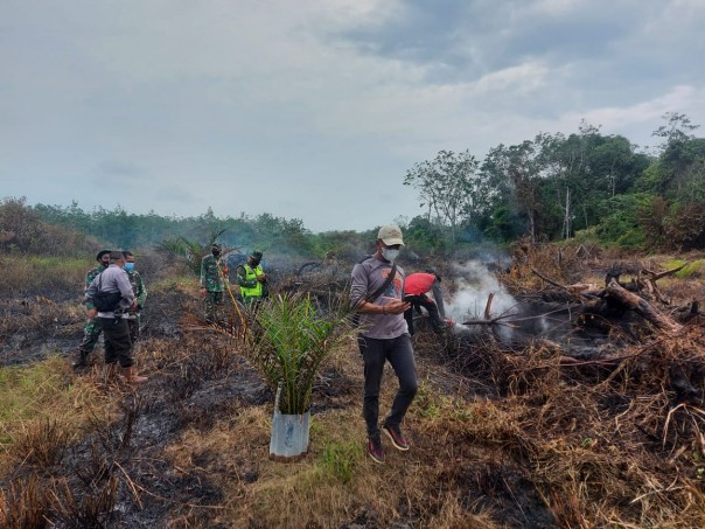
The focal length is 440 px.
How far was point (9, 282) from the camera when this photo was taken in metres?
13.5

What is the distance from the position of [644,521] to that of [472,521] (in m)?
1.12

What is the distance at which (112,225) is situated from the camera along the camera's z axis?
3045cm

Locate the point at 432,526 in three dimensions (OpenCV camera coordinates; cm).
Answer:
(51, 166, 282)

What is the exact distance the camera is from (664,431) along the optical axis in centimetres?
355

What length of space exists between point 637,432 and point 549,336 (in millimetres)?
2165

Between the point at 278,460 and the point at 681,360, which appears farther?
the point at 681,360

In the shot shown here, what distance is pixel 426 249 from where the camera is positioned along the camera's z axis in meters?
24.9

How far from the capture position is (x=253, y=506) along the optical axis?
9.96 ft

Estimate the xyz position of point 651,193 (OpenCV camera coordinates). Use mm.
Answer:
(16226, -3859, 23984)

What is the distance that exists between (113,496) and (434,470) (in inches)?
87.2

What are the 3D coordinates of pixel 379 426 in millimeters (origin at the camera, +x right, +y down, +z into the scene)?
(246, 1453, 3963)

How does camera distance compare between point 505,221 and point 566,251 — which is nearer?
point 566,251

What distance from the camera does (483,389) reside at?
511cm

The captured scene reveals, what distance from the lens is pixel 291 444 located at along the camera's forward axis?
11.2 ft

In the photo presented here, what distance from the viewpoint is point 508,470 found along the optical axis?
3398 millimetres

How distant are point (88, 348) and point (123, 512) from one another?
134 inches

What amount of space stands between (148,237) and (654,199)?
29942 millimetres

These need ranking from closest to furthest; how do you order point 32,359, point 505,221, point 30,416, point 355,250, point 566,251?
point 30,416 < point 32,359 < point 566,251 < point 355,250 < point 505,221

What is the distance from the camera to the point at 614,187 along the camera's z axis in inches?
1118

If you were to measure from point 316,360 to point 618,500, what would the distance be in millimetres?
2303

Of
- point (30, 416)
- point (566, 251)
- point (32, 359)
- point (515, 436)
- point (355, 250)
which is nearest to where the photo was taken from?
point (515, 436)

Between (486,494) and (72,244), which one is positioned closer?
(486,494)
